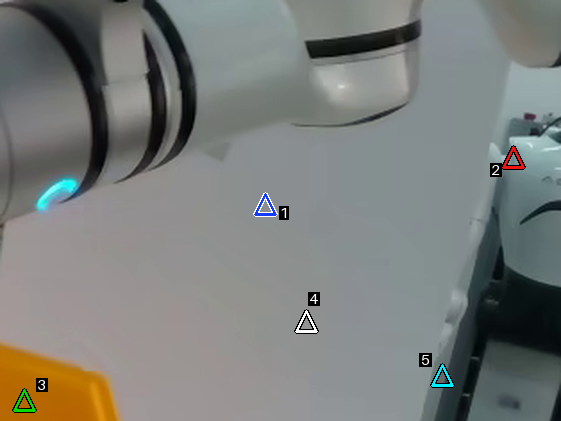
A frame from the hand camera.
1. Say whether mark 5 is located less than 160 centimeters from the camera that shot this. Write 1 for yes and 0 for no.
0
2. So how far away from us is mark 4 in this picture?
It's about 82.5 centimeters away.
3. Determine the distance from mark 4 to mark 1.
Approximately 9.5 centimeters.
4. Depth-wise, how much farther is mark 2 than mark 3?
That's about 182.2 centimeters.
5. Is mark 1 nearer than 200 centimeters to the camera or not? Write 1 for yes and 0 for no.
1
